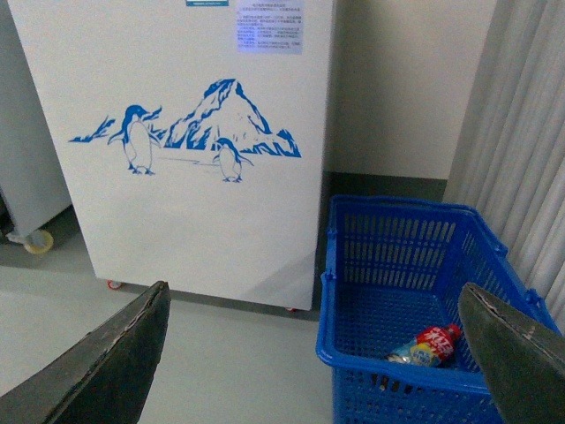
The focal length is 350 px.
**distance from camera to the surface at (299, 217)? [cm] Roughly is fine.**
66 centimetres

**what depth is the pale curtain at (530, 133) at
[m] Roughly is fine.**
0.62 metres

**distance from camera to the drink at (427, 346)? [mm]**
659 millimetres

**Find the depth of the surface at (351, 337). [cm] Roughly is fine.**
75 centimetres

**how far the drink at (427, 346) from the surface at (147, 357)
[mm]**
684 millimetres

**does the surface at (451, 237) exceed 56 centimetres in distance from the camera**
yes

